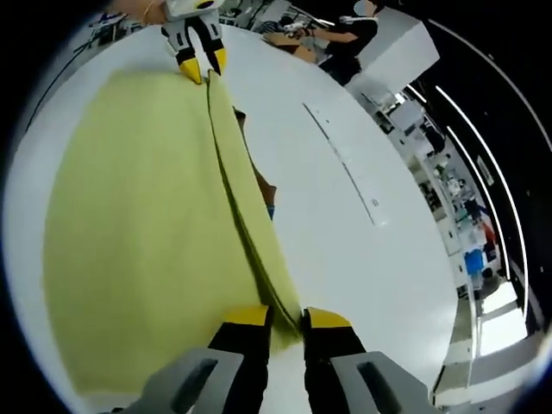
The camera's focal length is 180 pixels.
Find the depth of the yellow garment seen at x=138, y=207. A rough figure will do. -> 93 mm
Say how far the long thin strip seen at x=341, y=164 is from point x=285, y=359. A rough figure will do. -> 277 mm
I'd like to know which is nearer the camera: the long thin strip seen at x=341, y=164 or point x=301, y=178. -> Point x=301, y=178
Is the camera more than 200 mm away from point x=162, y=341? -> Nope
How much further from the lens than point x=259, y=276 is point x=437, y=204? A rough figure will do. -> 3107 mm
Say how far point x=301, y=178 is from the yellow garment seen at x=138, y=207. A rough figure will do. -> 167 mm
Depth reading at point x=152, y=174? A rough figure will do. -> 107 mm
